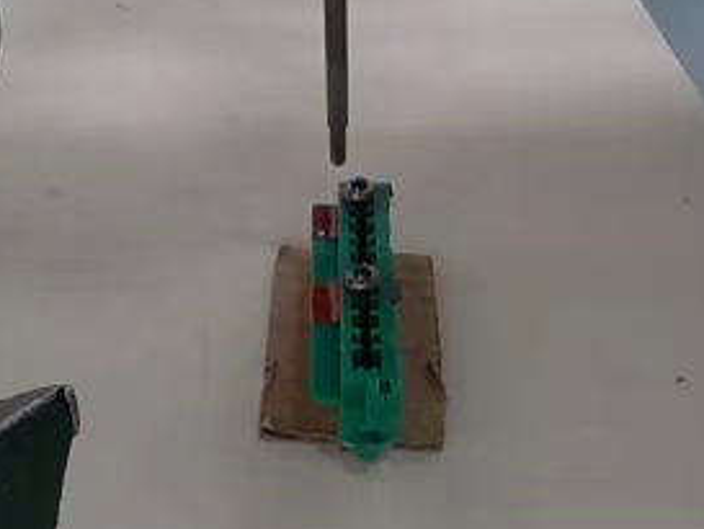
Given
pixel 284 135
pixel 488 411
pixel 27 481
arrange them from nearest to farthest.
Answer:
pixel 27 481 → pixel 488 411 → pixel 284 135

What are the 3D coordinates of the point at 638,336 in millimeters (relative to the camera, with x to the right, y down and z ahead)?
(46, 12, 163)

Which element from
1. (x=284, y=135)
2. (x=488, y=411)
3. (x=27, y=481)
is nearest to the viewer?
(x=27, y=481)

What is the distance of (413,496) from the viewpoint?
0.14 meters

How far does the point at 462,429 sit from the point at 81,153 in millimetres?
87

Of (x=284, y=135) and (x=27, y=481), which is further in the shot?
(x=284, y=135)

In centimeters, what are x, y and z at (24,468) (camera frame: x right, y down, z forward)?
(-2.9, 1.8, 8.7)

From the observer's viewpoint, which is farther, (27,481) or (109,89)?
(109,89)

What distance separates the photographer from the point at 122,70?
20.4 centimetres

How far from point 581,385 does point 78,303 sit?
79 mm

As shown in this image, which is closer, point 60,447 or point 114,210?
point 60,447

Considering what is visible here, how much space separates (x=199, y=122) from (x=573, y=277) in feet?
0.25

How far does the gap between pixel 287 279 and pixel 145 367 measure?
2.8 cm

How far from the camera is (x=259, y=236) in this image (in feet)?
0.57

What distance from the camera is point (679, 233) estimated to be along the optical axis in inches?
7.17

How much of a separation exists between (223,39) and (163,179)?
45 millimetres

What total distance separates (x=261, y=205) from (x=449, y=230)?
3.3cm

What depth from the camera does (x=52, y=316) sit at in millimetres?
158

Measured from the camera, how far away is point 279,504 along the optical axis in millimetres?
136

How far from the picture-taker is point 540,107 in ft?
0.68

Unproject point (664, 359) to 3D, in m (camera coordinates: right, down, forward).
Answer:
(0.049, 0.015, 0.160)

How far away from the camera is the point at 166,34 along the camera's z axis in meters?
0.21

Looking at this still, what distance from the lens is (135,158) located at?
186 mm
